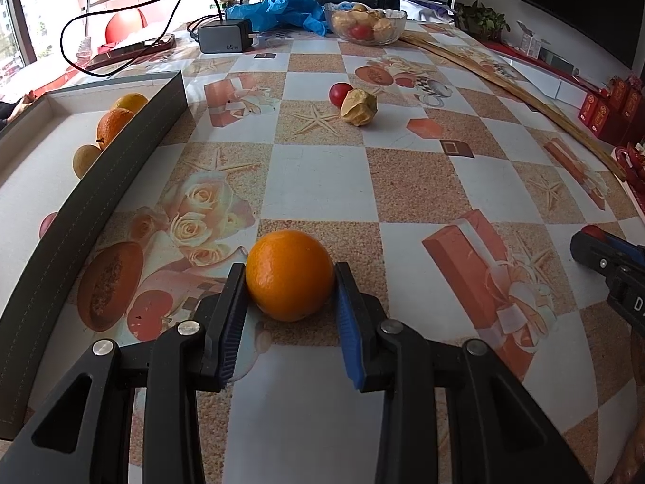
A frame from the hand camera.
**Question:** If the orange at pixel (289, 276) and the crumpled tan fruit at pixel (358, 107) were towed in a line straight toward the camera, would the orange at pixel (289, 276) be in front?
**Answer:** yes

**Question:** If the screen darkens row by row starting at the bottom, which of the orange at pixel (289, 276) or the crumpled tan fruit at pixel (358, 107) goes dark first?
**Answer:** the orange

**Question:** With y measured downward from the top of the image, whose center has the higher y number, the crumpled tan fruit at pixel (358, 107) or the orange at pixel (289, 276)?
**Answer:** the orange

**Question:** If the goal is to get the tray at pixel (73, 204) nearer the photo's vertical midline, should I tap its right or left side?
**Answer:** left

